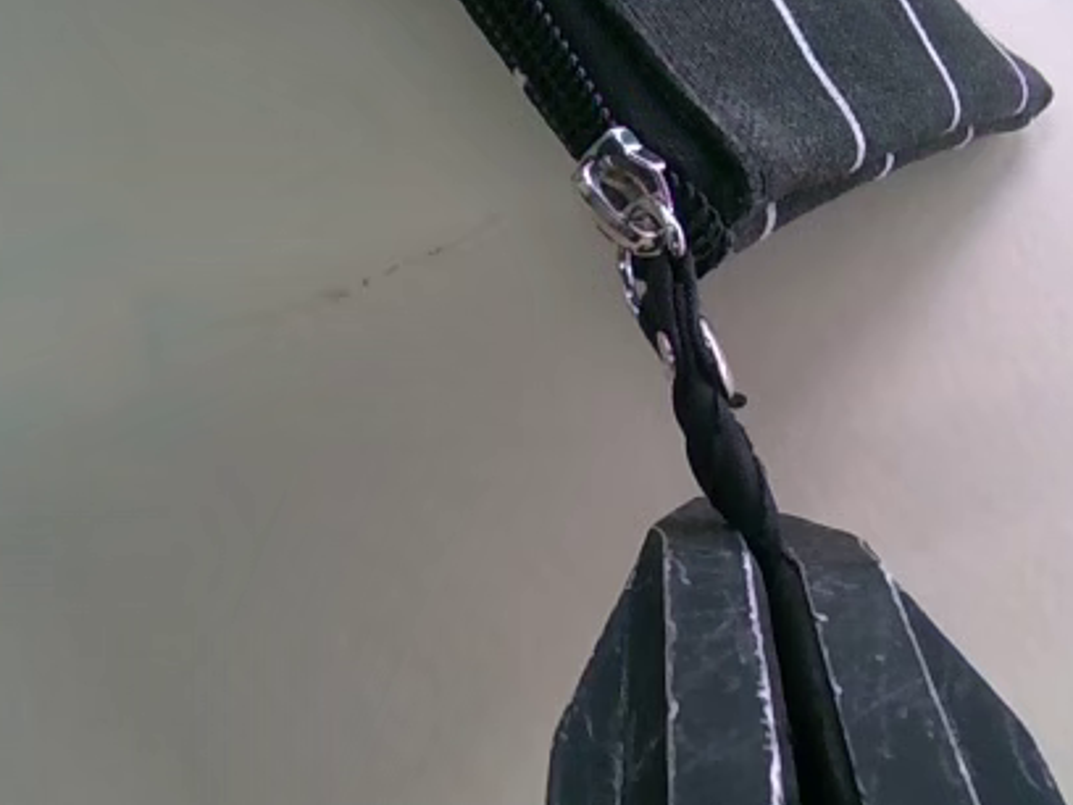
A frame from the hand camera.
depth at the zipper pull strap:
9 centimetres
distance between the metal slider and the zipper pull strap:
3 centimetres
